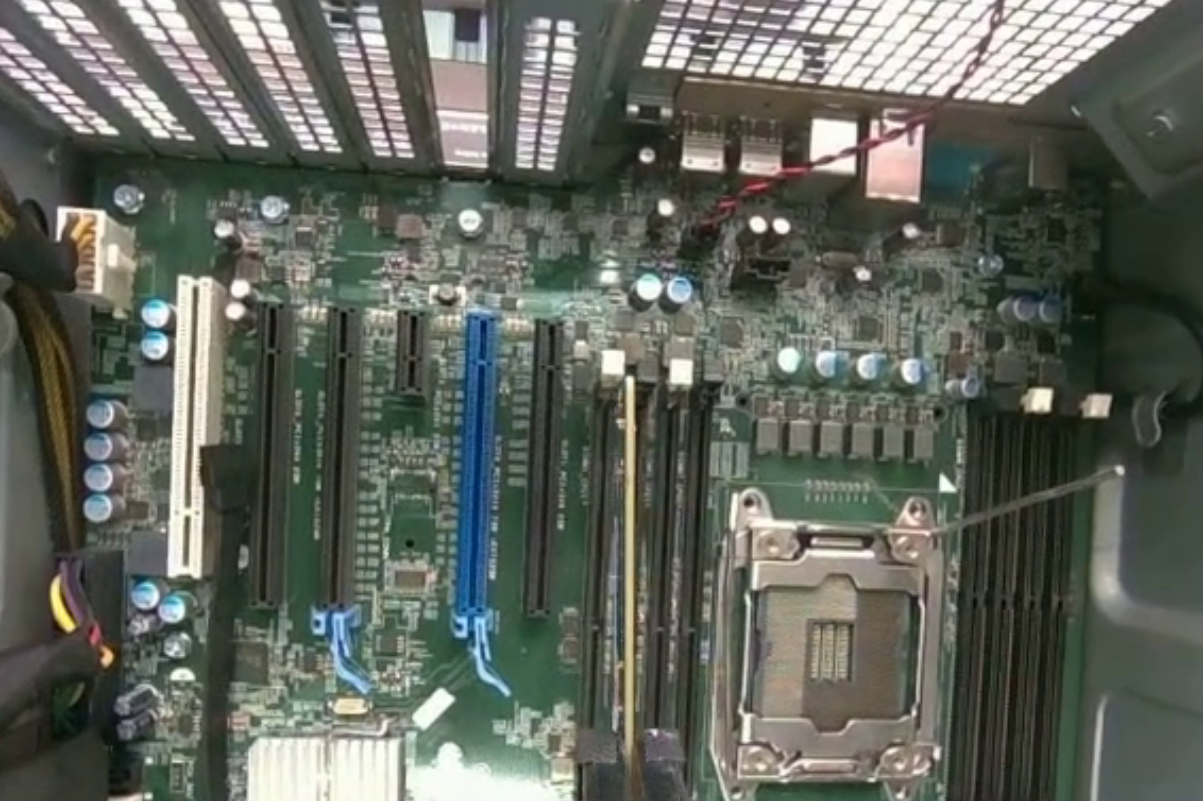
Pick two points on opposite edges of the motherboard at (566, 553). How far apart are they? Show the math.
Physical size ≈ 26.6 cm
Edges: (123, 549), (965, 557)
Apparent size = sqrt((965 - 123)^2 + (557 - 549)^2) = 842 px
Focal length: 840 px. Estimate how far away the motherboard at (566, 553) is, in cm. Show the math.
Depth = focal length * physical size / apparent size = 840 * 26.6 / 842 = 26.5 cm
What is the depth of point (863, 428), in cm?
26.7
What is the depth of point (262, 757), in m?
0.250
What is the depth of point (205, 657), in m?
0.245
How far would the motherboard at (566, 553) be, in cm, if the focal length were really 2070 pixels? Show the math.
Depth = focal length * physical size / apparent size = 2070 * 26.6 / 842 = 65.4 cm
